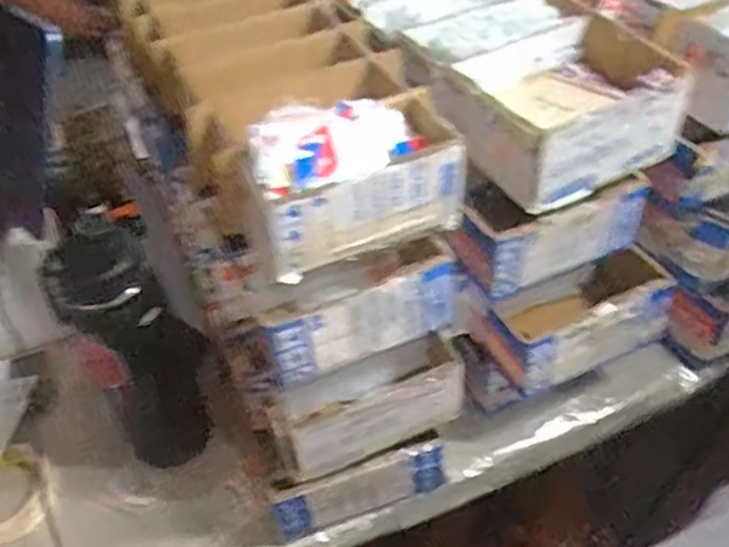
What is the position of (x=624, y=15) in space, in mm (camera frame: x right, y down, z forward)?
(242, -240, 673)

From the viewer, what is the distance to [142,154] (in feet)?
3.372

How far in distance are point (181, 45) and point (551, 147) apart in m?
0.379

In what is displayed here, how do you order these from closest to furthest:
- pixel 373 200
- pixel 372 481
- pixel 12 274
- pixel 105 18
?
pixel 373 200 < pixel 372 481 < pixel 12 274 < pixel 105 18

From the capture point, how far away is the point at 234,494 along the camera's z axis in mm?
676

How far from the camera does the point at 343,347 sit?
554 mm

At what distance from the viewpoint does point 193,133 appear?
1.901ft

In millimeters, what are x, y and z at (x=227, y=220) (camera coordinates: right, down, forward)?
(-113, -43, 596)

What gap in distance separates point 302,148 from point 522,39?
240mm

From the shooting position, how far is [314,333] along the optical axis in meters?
0.528

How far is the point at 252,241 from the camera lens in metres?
0.556

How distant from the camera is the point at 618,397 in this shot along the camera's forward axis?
0.735 m

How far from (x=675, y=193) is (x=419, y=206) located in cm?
26.1

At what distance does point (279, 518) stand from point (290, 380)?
0.137 m

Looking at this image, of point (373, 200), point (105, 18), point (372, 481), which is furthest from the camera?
point (105, 18)

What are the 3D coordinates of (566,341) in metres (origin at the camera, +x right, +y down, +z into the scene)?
(0.169, 0.057, 0.607)

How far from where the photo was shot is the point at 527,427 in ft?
2.327

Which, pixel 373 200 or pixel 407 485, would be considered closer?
pixel 373 200

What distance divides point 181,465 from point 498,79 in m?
0.477

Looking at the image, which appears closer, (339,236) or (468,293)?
(339,236)

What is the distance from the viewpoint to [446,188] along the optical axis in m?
0.531

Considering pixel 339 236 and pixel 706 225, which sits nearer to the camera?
pixel 339 236

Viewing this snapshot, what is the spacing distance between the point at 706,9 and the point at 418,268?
33.8 cm
